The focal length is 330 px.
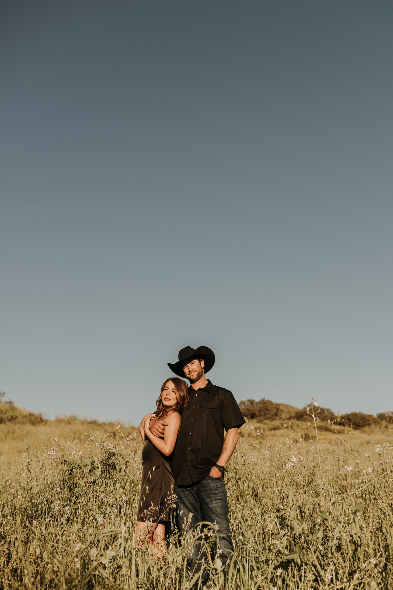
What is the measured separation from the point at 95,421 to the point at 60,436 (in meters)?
5.65

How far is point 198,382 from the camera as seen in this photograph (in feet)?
13.7

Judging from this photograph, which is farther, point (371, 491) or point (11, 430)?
point (11, 430)

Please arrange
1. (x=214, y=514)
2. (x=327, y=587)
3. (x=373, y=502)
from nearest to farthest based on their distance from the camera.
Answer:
1. (x=327, y=587)
2. (x=214, y=514)
3. (x=373, y=502)

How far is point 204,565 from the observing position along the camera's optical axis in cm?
257

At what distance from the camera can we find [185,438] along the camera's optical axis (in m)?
3.77

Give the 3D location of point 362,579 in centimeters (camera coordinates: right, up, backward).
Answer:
(121, -206, -241)

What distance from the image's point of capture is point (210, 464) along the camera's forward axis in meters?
3.63

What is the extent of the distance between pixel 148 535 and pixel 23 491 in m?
3.17

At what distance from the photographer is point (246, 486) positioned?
5410 millimetres

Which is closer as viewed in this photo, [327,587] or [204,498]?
[327,587]

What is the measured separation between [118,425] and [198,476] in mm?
4257

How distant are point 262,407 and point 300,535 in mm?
21258

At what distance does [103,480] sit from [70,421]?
55.2ft

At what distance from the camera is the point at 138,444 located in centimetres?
758

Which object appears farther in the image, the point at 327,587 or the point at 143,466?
the point at 143,466

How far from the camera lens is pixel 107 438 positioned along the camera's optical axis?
9.29 meters

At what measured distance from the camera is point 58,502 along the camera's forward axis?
172 inches

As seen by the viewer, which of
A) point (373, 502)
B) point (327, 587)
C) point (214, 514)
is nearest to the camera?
point (327, 587)

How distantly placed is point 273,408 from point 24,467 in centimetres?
1907

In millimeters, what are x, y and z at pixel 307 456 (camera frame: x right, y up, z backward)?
(2752, -3997, -8203)

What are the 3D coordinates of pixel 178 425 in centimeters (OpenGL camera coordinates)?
(-21, -148, -377)

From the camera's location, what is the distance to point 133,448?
7777 mm
